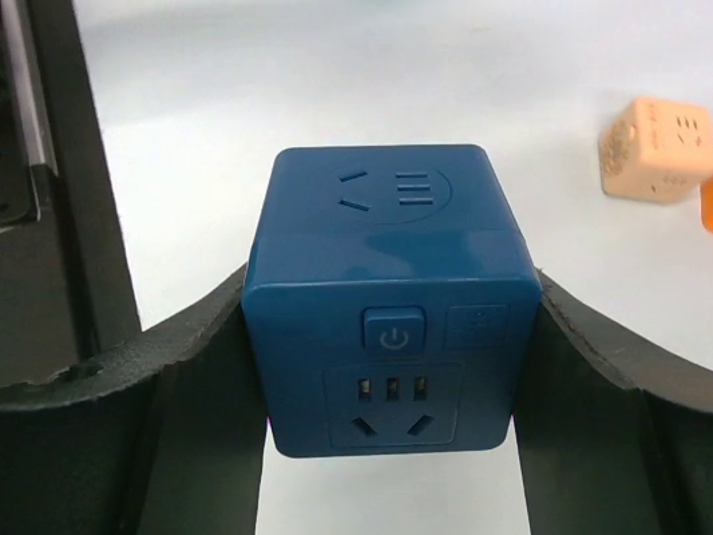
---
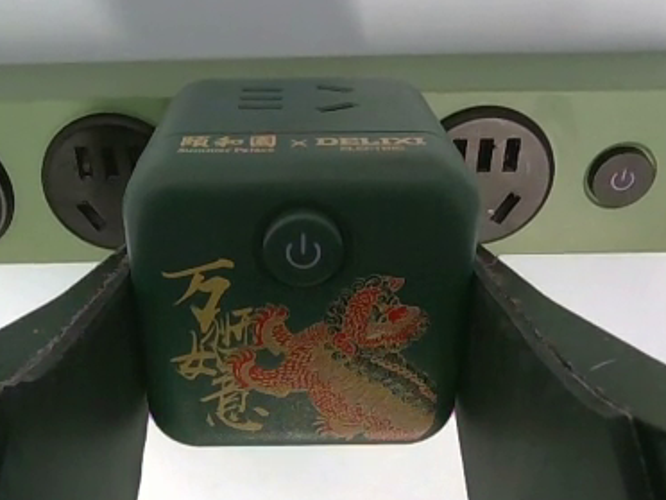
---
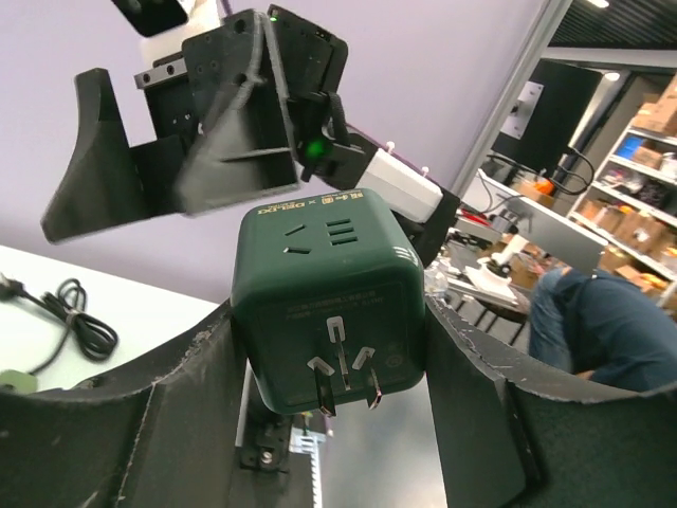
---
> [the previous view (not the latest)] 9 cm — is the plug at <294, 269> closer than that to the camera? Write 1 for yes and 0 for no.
0
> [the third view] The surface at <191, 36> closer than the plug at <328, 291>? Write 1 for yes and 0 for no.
0
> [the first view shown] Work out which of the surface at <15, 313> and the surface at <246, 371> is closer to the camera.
Closer: the surface at <246, 371>
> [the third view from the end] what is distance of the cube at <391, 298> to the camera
The camera is 10.8 cm from the cube at <391, 298>.
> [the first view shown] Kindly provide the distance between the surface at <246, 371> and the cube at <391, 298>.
Roughly 3.5 cm in a straight line.
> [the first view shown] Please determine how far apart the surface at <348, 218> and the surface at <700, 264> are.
Close to 42.6 cm.
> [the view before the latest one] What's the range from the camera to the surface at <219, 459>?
The camera is 27.6 cm from the surface at <219, 459>.
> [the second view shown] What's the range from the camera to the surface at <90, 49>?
It's 21.4 cm away.
